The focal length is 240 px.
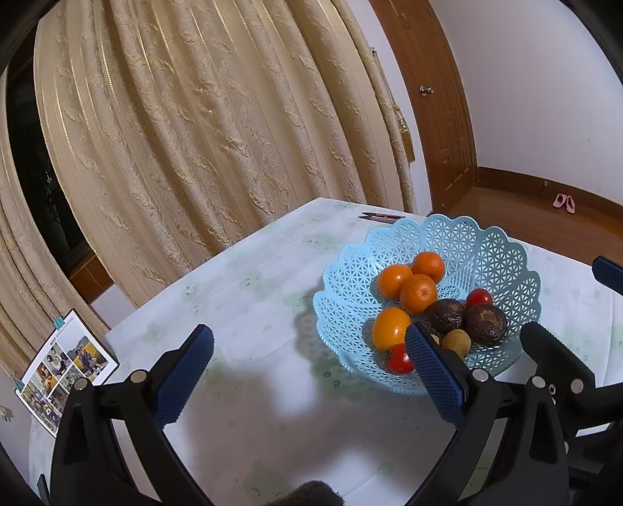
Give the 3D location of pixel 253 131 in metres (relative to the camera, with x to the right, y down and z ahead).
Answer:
(-0.183, -0.413, 0.696)

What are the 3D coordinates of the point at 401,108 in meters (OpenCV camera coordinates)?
(0.507, -0.816, 1.064)

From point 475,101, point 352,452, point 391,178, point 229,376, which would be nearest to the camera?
point 352,452

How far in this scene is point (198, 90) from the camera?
50.0 centimetres

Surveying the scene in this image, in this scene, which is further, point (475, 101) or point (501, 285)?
point (475, 101)

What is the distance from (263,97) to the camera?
65.6cm

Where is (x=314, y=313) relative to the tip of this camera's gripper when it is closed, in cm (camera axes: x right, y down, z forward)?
(0.6, 3.3, 15.7)

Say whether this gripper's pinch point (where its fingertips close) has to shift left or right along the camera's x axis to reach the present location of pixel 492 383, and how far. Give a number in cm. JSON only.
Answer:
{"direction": "right", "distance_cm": 6.1}

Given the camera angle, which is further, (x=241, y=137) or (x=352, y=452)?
(x=241, y=137)

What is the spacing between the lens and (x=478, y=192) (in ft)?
5.75

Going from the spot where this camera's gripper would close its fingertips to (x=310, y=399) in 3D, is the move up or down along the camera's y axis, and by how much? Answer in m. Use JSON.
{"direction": "down", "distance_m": 0.096}

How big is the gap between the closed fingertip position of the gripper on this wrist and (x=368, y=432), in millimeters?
117

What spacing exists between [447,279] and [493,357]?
0.13 metres

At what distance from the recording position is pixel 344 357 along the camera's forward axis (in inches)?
6.63

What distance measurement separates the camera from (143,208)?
1.613ft

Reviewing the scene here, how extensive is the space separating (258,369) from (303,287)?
0.14m

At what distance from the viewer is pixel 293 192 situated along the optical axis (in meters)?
0.84

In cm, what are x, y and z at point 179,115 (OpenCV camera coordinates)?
(-39.5, -43.1, 55.8)

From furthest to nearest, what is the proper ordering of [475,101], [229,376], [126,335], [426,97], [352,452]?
[475,101] > [426,97] > [126,335] > [229,376] > [352,452]

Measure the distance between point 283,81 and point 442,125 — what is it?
1.30m

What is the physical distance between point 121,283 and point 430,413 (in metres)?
0.74

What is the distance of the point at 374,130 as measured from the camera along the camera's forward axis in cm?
81.1

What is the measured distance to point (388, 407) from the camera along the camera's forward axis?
162 mm

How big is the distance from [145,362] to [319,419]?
0.32 m

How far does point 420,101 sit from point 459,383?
5.291 feet

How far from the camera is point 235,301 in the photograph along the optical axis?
1.195ft

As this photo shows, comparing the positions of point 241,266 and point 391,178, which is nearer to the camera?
point 241,266
